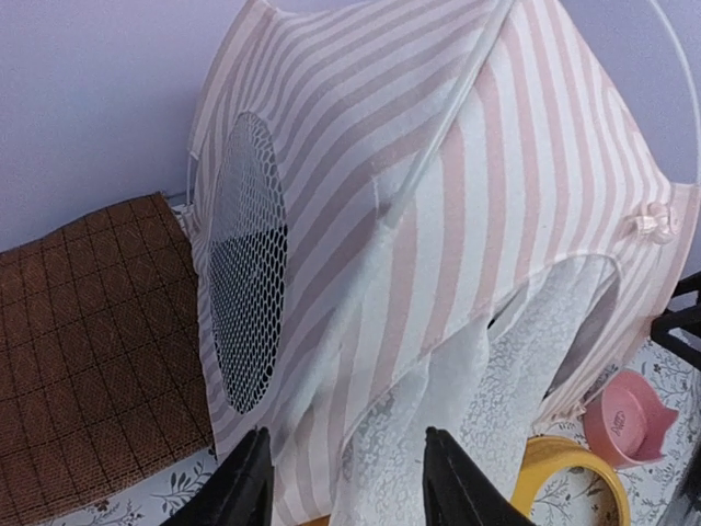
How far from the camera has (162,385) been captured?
30.9cm

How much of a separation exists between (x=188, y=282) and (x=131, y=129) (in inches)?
8.08

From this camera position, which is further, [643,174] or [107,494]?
[107,494]

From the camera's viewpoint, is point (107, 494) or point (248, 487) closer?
point (248, 487)

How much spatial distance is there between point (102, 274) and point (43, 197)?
153mm

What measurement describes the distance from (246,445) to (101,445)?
0.282 m

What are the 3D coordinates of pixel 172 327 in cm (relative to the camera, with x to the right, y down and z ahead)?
(-17.9, 7.1, 35.0)

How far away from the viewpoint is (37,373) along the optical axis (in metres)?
0.268

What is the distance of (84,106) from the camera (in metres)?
0.332

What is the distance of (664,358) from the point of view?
17.23 inches

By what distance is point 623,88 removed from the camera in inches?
19.72

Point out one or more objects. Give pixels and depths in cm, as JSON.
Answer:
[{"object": "brown quilted mat", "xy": [88, 329], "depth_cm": 31.4}]

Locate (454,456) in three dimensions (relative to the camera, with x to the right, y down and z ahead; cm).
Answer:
(2.4, 4.5, 7.4)

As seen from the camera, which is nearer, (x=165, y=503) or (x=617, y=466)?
(x=165, y=503)

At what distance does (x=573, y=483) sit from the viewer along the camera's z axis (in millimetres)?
310

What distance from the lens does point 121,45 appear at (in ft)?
1.015

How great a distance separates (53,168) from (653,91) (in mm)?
918

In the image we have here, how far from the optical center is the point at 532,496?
0.263 meters
